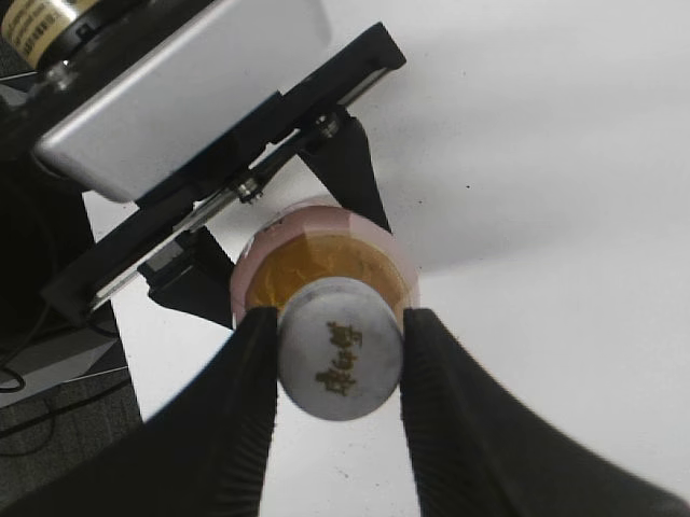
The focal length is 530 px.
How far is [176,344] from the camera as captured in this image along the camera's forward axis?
333mm

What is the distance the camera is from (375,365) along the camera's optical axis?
0.355 ft

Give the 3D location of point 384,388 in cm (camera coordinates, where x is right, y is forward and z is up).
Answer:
(0.8, 10.9, -3.1)

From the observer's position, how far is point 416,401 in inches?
3.96

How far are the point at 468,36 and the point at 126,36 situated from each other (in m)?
0.255

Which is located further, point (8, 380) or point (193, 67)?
point (8, 380)

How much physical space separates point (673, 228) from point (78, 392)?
1.233m

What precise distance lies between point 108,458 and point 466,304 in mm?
288

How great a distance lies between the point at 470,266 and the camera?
1.093 feet

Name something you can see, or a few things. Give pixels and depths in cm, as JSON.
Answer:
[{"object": "cap", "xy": [340, 347], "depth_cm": 10.7}]

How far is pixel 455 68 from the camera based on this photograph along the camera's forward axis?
32.0 centimetres

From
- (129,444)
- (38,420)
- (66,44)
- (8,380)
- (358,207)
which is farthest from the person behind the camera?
(38,420)

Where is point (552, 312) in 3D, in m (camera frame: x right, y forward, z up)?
(0.130, 0.337, -0.047)

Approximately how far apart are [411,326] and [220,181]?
8.4 centimetres

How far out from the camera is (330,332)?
10.7 cm

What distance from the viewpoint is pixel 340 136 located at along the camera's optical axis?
18.5 cm

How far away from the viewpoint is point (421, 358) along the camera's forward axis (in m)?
0.096

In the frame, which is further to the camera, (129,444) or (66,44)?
(66,44)
